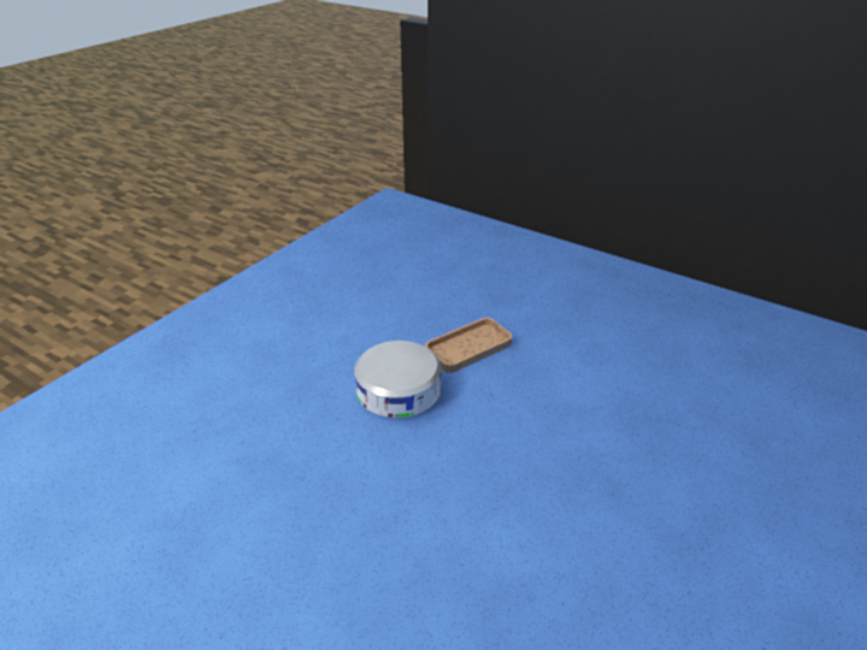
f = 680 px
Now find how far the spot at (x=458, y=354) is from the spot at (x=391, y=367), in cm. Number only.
10
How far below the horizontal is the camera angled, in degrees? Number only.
36
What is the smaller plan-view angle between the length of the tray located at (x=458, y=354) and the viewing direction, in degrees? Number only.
55
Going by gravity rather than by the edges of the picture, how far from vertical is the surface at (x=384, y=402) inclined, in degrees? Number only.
0
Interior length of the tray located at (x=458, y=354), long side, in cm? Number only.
9
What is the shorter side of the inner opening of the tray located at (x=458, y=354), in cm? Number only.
4
